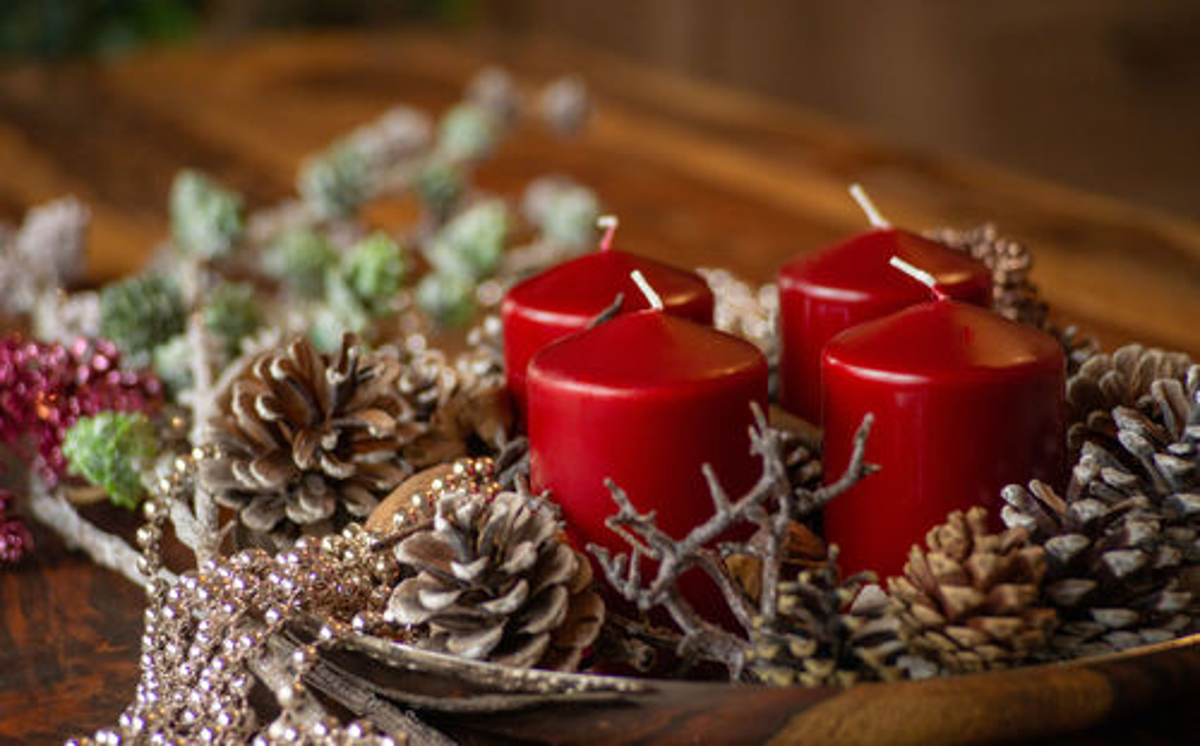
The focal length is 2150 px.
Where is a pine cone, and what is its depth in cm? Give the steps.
Pixel: (308, 437)
Edges: (214, 495), (399, 373)
Size in pixels = sqrt((399 - 214)**2 + (495 - 373)**2) = 222 px
Physical size ~ 5.8 cm
Distance from the camera = focal length * physical size / size in pixels = 2150 * 5.8 / 222 = 56.2 cm
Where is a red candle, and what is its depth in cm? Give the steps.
Pixel: (644, 425)
Edges: (644, 572), (651, 310)
Size in pixels = sqrt((651 - 644)**2 + (572 - 310)**2) = 262 px
Physical size ~ 6.3 cm
Distance from the camera = focal length * physical size / size in pixels = 2150 * 6.3 / 262 = 51.7 cm
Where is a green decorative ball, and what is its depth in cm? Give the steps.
Pixel: (111, 454)
Edges: (85, 418), (142, 495)
Size in pixels = sqrt((142 - 85)**2 + (495 - 418)**2) = 96 px
Physical size ~ 2.7 cm
Distance from the camera = focal length * physical size / size in pixels = 2150 * 2.7 / 96 = 60.5 cm
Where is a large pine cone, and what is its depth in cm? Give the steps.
Pixel: (498, 581)
Edges: (409, 536), (596, 634)
Size in pixels = sqrt((596 - 409)**2 + (634 - 536)**2) = 211 px
Physical size ~ 4.8 cm
Distance from the camera = focal length * physical size / size in pixels = 2150 * 4.8 / 211 = 48.9 cm
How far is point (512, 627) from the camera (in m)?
0.493
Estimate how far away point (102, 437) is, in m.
0.610
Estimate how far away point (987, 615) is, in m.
0.473
